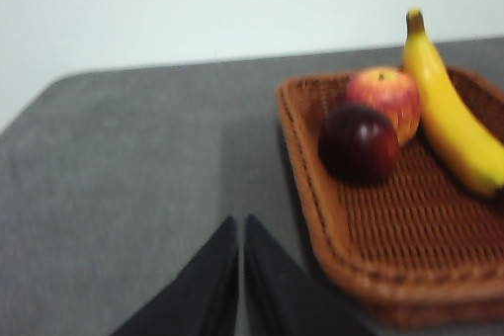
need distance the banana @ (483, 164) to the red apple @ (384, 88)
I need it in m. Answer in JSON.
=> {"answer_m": 0.100}
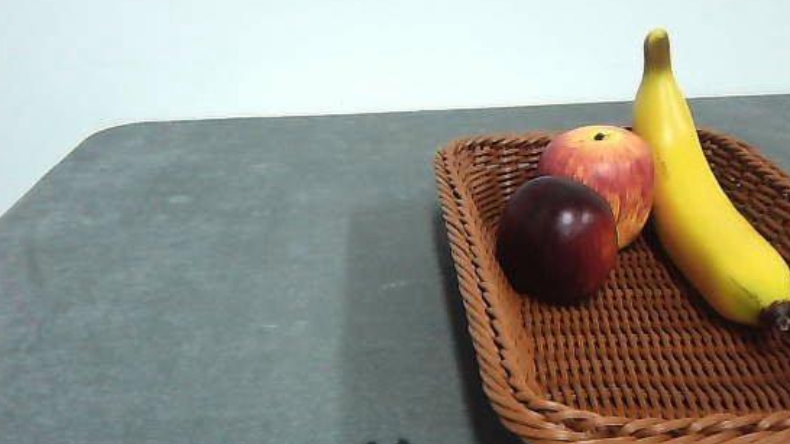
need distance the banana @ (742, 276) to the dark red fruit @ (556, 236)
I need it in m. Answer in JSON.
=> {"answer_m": 0.088}
